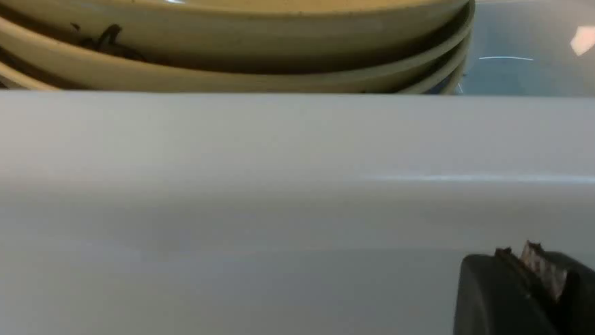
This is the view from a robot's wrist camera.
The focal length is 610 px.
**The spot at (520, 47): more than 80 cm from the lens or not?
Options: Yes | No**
No

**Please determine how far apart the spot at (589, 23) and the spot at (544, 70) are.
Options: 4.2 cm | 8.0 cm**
4.2 cm

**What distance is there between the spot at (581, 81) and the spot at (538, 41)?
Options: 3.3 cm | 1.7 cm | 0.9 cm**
3.3 cm

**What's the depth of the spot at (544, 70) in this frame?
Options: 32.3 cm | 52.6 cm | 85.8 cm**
32.3 cm

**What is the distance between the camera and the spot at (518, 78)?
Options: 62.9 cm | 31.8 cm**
31.8 cm

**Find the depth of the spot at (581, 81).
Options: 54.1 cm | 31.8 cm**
31.8 cm

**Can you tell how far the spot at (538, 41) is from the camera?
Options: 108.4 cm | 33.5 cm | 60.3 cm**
33.5 cm

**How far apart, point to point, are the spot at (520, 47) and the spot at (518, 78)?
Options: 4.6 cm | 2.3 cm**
2.3 cm

